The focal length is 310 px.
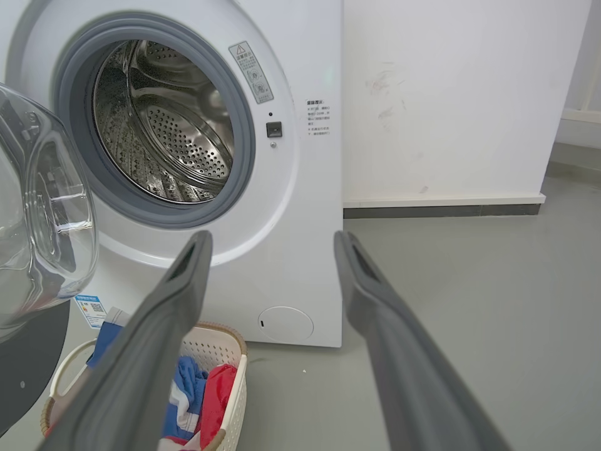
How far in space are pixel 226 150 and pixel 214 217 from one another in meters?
0.362

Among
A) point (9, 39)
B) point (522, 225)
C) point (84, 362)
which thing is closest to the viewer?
point (9, 39)

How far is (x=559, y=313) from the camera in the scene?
743 mm

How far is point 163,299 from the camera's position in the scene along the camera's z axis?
3.17 inches

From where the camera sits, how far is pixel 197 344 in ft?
1.945

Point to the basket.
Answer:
(235, 354)

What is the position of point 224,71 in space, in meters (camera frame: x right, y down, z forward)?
(-0.105, -0.213, 0.414)

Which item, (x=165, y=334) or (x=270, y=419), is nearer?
(x=165, y=334)

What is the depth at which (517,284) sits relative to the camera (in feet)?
2.731

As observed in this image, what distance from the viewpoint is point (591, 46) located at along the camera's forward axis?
1.200 meters

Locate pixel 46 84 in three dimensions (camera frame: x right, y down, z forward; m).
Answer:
(-0.406, -0.226, 0.442)

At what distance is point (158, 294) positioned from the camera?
0.082m

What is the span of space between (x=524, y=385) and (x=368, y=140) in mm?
741

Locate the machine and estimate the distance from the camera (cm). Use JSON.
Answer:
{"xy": [307, 219], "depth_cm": 50.1}

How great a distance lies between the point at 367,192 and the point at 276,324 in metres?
0.643

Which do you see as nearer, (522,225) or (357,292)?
(357,292)

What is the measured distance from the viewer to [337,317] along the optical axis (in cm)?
61.5

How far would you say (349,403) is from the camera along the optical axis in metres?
0.591

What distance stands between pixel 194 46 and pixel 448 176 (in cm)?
91.7
